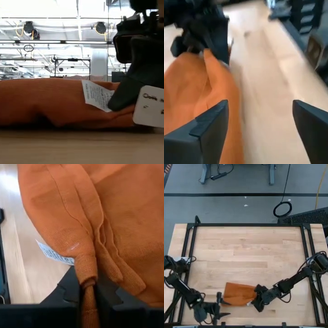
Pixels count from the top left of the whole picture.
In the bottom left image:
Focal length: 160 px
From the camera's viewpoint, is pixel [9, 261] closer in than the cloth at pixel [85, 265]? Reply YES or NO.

NO.

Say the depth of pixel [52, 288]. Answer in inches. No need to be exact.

6in.

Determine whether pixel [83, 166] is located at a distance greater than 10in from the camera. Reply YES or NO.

NO.

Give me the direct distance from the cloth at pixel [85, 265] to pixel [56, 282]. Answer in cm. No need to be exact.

7cm.

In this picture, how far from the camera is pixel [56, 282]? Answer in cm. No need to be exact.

15cm.

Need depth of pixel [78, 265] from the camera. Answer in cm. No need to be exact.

9cm.

